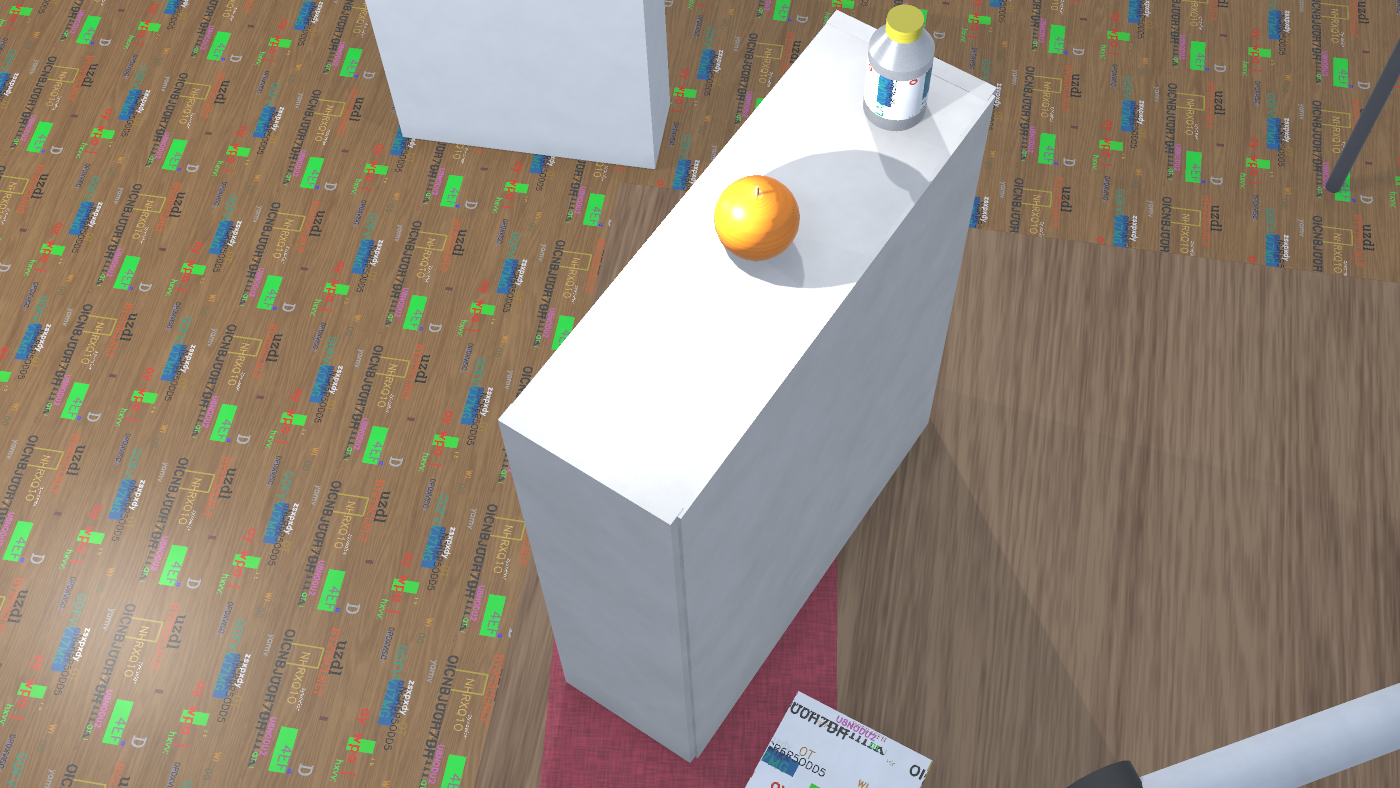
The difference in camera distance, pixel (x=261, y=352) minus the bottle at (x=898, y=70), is 1.59 m.
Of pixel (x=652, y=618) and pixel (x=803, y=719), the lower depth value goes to pixel (x=652, y=618).
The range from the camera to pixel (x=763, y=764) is 1.76 m.
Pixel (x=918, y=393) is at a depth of 1.83 m.
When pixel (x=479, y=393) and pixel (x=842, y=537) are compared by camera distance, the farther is pixel (x=479, y=393).
